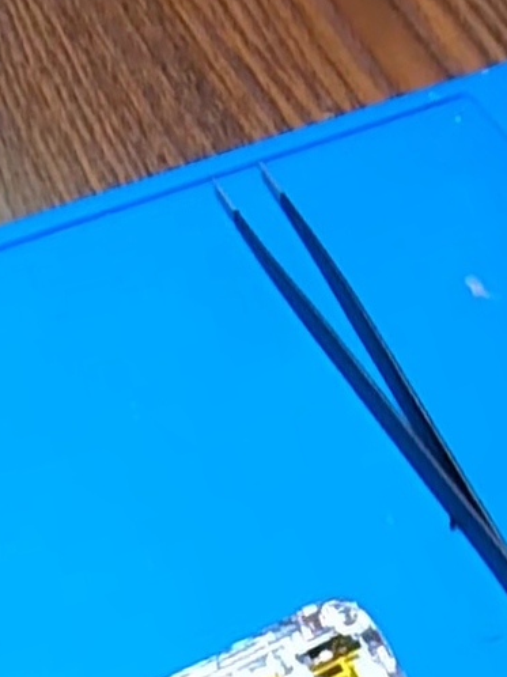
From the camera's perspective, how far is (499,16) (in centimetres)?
27.6

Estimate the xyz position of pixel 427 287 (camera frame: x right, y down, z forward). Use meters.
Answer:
(0.039, -0.012, 0.223)

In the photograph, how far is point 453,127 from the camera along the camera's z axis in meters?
0.249

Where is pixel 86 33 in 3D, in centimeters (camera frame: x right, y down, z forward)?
(-4.6, -8.5, 26.6)

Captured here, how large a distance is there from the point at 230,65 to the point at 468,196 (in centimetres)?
7.4

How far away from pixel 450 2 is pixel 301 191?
3.51 inches

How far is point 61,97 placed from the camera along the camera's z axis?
251 mm

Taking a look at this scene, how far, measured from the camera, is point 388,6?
27.7cm

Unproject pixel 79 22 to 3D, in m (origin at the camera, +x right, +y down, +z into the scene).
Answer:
(-0.049, -0.088, 0.267)

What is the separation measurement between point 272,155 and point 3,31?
0.289 feet

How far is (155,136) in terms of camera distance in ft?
0.806

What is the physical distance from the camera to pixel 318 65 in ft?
0.864

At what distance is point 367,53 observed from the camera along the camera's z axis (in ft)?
0.866

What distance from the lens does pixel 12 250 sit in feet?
0.731

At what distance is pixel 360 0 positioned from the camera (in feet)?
0.911
